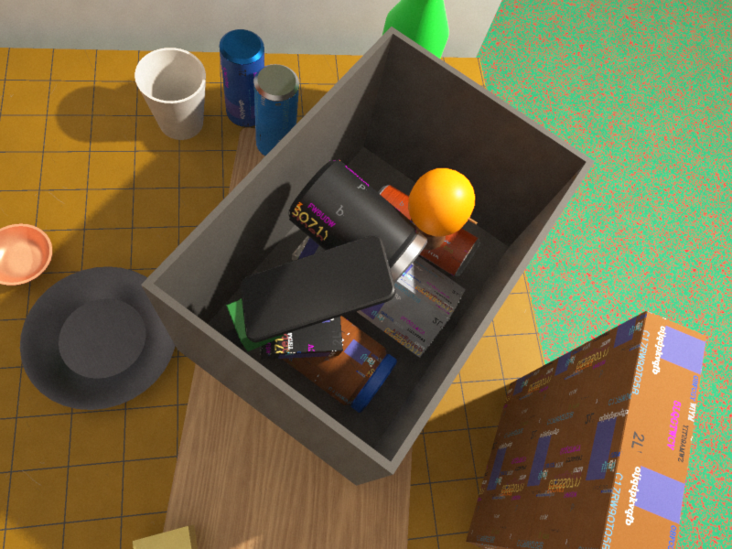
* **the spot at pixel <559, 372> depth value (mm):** 605
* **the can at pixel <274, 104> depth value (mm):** 703
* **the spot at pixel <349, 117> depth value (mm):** 694
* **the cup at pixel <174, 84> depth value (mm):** 791
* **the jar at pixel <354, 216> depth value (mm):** 582
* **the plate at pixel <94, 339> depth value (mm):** 690
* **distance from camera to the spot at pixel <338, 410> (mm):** 702
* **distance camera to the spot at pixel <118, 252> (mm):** 737
